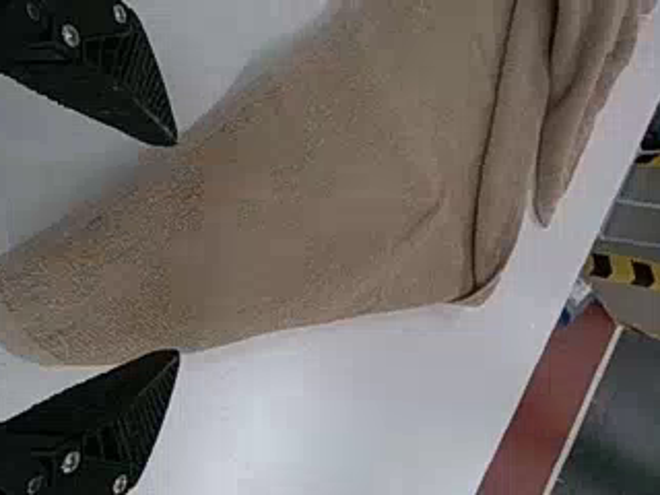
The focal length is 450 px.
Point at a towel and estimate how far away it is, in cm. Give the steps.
Position in the image: (326, 209)
Edge pixels: (292, 42), (337, 319)
Size in the image = sqrt((337 - 292)^2 + (319 - 42)^2) = 281 px
True size: about 18.8 cm
Distance = focal length * true size / size in the image = 450 * 18.8 / 281 = 30.1 cm
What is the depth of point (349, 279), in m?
0.32
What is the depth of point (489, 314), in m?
0.48
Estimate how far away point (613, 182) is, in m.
0.59
